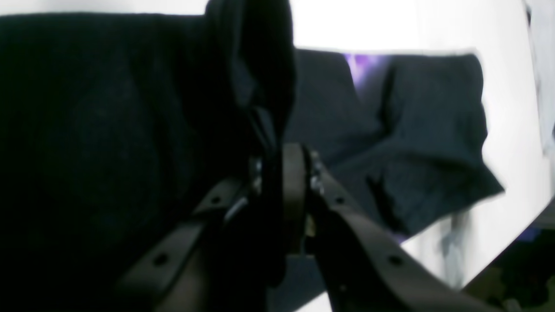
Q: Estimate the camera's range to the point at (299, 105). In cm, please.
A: 19.7 centimetres
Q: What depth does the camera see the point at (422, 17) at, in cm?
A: 30.0 centimetres
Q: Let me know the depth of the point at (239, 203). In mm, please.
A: 85 millimetres
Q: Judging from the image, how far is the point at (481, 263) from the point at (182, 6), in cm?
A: 46.2 centimetres
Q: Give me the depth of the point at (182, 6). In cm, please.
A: 15.6 centimetres
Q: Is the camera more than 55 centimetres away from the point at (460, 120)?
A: no
